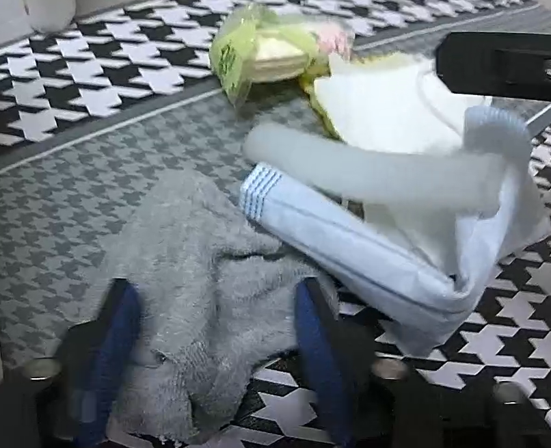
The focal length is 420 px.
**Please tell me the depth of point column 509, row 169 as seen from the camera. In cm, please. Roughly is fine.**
approx. 12 cm

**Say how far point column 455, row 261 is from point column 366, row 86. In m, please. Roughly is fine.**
approx. 0.10 m

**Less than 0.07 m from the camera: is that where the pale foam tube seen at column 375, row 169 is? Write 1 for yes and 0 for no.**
0

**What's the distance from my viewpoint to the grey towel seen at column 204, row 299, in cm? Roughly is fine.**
approx. 11 cm

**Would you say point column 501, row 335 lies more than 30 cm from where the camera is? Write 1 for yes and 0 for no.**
0

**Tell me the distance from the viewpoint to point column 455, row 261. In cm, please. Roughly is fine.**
approx. 12 cm

